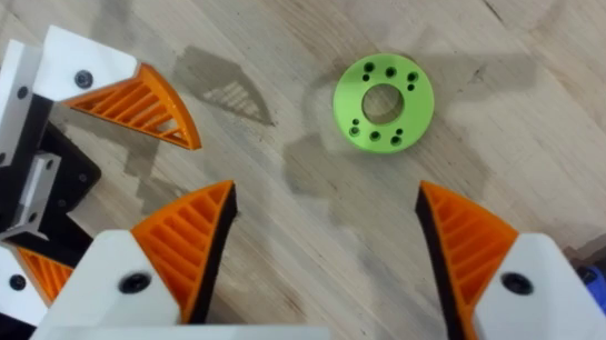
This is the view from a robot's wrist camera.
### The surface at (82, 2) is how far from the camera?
around 39.7cm

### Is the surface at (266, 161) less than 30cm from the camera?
no

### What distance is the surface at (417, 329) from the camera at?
around 43.1cm

